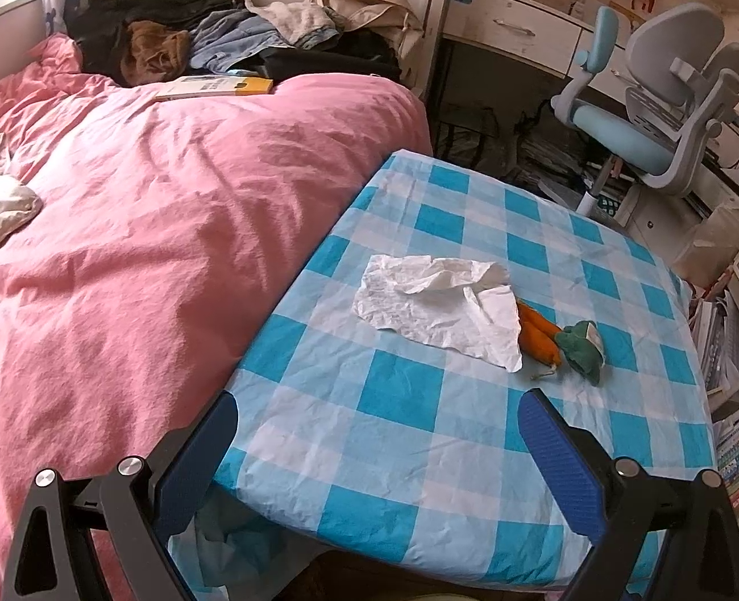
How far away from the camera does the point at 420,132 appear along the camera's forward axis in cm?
59.7

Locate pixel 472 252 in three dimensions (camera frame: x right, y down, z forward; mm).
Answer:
(111, -52, 366)

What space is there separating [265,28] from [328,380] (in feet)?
2.750

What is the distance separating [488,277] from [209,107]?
1.552 ft

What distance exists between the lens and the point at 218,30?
0.641 m

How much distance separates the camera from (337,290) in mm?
299

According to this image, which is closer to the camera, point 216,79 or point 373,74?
point 216,79

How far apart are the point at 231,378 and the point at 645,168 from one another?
2.960 ft

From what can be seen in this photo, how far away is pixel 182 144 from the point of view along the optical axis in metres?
0.351

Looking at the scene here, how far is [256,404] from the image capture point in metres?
0.220

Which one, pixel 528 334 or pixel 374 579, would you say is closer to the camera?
pixel 528 334

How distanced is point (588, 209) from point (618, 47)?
557 mm

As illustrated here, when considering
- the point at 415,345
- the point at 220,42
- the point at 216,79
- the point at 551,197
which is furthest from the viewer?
the point at 551,197

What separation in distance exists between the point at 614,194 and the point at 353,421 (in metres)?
1.421

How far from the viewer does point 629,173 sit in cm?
114.4

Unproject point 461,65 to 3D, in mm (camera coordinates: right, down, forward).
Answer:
(405, -1040, 1256)

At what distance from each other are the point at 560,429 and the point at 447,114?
4.996ft

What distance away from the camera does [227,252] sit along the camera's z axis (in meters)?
0.269

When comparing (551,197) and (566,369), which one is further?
(551,197)

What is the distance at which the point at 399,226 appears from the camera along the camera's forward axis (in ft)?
1.222

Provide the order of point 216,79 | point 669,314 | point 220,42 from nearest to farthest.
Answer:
1. point 669,314
2. point 216,79
3. point 220,42

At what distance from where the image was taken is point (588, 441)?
7.7 centimetres

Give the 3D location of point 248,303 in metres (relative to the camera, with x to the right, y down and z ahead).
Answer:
(-0.095, 0.002, 0.263)
